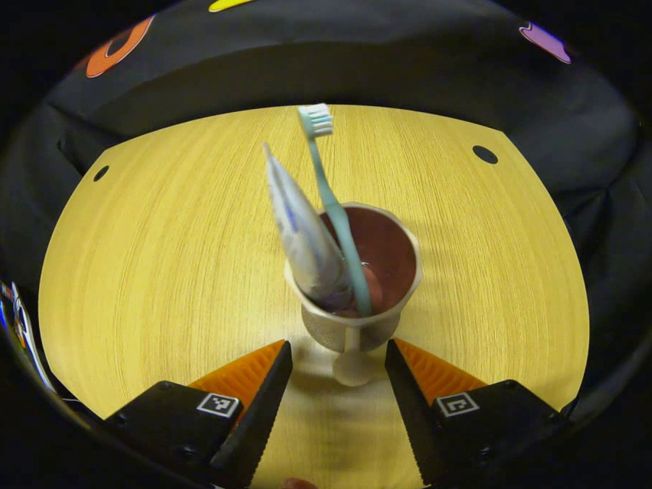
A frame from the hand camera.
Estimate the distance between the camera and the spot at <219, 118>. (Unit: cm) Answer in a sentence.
From where the picture was taken, the spot at <219, 118> is about 37.0 cm away.
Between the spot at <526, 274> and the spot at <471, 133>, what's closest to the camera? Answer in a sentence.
For the spot at <526, 274> versus the spot at <471, 133>, closer to the camera is the spot at <526, 274>.
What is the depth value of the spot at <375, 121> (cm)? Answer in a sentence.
The distance between the lens and the spot at <375, 121> is 33.8 cm.
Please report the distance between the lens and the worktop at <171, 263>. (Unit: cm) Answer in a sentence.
In camera coordinates, the worktop at <171, 263> has a depth of 22.5 cm.
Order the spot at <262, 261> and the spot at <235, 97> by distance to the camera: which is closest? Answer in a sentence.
Of the two, the spot at <262, 261> and the spot at <235, 97>, the one nearest the camera is the spot at <262, 261>.
